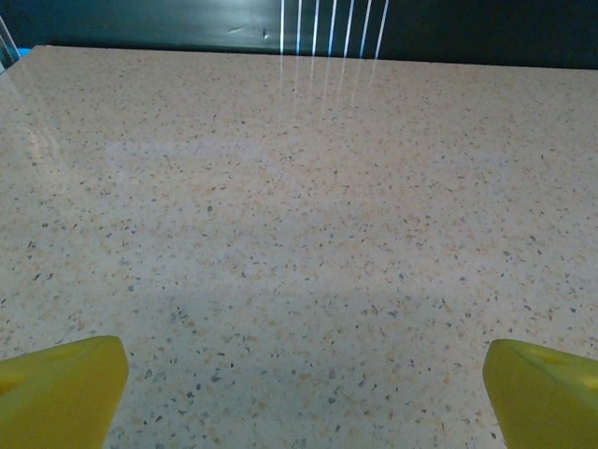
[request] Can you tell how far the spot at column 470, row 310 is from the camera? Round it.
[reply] roughly 20 cm
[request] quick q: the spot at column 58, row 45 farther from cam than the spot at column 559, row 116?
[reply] yes
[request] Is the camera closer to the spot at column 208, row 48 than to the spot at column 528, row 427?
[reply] no
